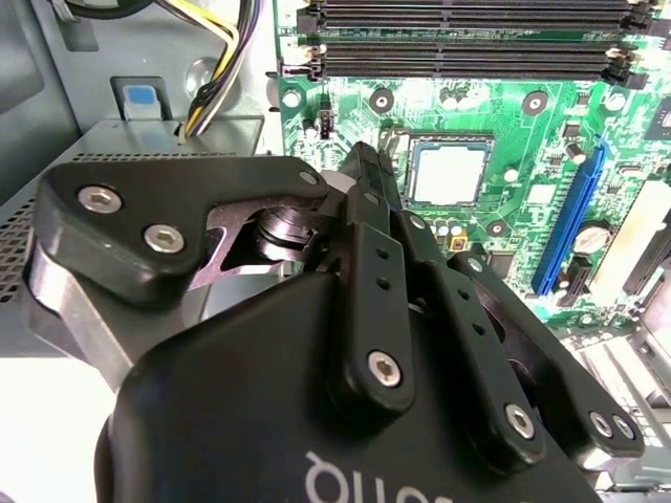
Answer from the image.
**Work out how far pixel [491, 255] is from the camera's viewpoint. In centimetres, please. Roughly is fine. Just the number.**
26

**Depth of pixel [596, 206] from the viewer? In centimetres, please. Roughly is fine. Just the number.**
24

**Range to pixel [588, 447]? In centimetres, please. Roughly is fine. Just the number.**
8

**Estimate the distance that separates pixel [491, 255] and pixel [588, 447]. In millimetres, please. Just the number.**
186

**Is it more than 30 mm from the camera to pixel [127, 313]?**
yes

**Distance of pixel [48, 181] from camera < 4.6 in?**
yes

